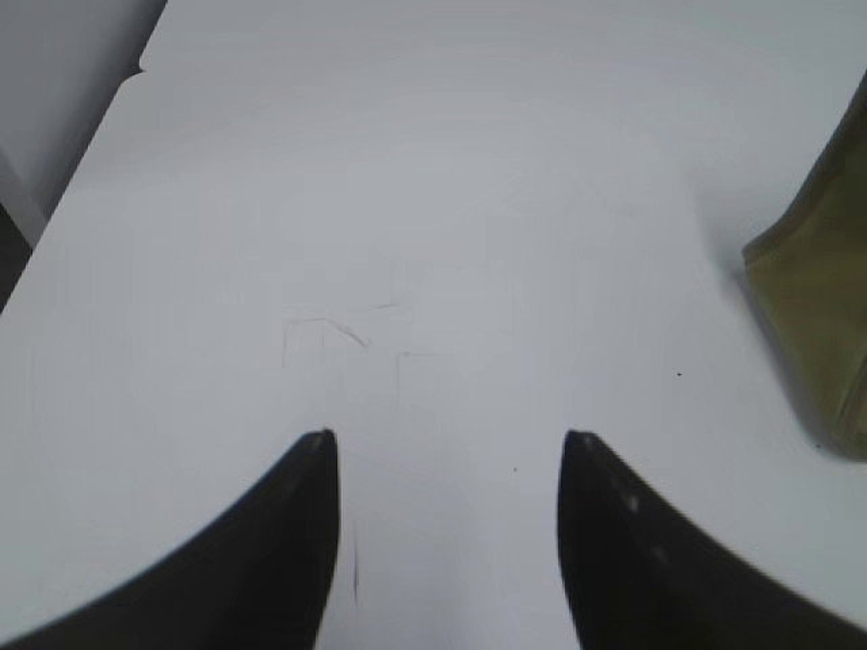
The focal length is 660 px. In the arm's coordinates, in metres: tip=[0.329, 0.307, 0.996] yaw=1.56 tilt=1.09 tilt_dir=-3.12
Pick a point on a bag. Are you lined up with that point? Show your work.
Bag: at (820, 290)
Spot straight below the gripper: below the image
Offset right in the image ~ 0.202 m
Offset up in the image ~ 0.201 m
Image right, in the arm's axes = (cos(yaw), sin(yaw)) = (cos(1.56), sin(1.56)) = (0.011, 1.000)
Image up, in the arm's axes = (-sin(yaw), cos(yaw)) = (-1.000, 0.011)
Move = offset right * image right + offset up * image up = 0.202 * (0.011, 1.000) + 0.201 * (-1.000, 0.011) = (-0.199, 0.204) m
Goal = tip + move = (0.329, 0.307) + (-0.199, 0.204) = (0.130, 0.511) m
Length of the move = sqrt((-0.199)**2 + 0.204**2) = 0.285 m
Lined up (within 0.02 m)? 0.285 >= 0.02, so no
